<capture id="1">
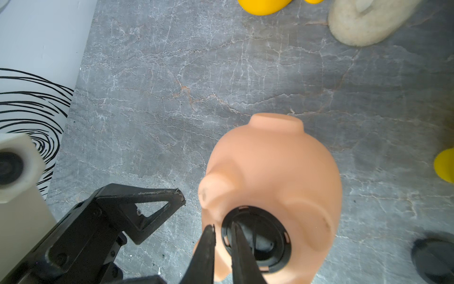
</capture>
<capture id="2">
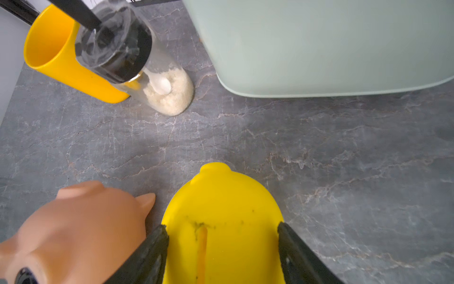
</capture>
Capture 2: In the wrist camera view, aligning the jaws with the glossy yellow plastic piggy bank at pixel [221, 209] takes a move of 0.1 cm to the left and 1.3 cm up.
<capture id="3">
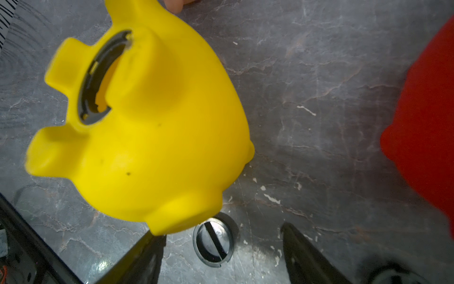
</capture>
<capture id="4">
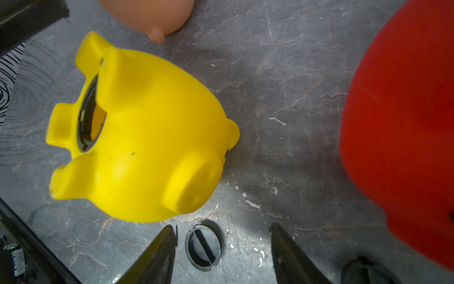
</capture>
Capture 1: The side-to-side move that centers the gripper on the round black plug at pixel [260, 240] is 2.4 cm to the right.
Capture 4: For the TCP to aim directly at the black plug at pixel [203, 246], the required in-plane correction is 1.9 cm to the left and 6.6 cm down.
